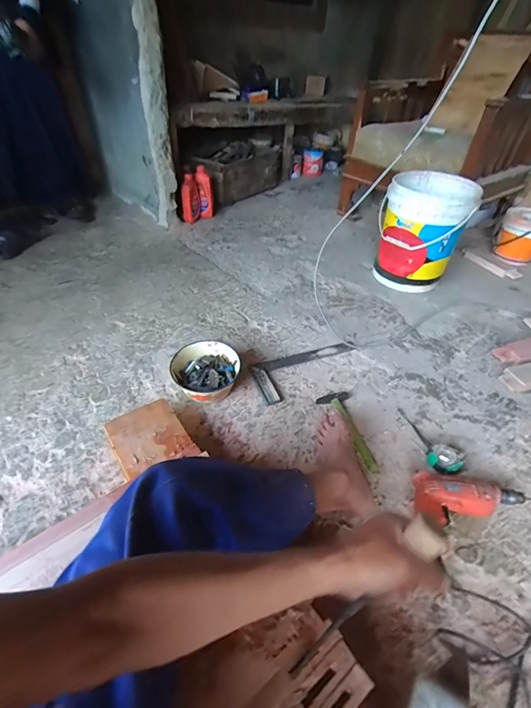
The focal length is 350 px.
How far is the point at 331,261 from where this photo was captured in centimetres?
164.1

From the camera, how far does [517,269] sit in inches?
60.64

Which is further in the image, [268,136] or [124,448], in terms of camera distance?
[268,136]

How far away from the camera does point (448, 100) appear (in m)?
1.80

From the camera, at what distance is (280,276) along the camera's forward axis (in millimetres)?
1482

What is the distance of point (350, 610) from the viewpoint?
0.42 meters

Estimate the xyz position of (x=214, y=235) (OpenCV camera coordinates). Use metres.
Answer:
(-0.255, -0.588, 1.755)

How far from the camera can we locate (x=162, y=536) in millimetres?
436

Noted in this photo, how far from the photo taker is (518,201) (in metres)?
1.86

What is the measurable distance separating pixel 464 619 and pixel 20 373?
1.18 metres

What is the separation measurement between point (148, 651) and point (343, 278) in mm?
1400

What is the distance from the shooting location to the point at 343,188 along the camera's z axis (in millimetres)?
1858

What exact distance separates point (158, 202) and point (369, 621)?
5.768 feet

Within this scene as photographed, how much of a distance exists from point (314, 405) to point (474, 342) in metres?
0.64

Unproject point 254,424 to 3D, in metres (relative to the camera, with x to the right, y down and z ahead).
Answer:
(-0.029, 0.182, 0.909)

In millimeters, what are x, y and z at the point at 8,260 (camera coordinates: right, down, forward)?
(-1015, -371, 1377)

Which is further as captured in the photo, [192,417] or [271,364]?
[271,364]

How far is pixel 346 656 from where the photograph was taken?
0.47 meters

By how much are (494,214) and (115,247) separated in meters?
1.97

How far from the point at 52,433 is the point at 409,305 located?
123.4 centimetres

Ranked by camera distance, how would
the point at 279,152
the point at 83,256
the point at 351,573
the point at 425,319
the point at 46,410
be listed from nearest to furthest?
the point at 351,573 < the point at 46,410 < the point at 425,319 < the point at 83,256 < the point at 279,152

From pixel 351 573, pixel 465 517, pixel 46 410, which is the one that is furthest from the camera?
pixel 46 410

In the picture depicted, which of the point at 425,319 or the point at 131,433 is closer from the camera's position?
the point at 131,433
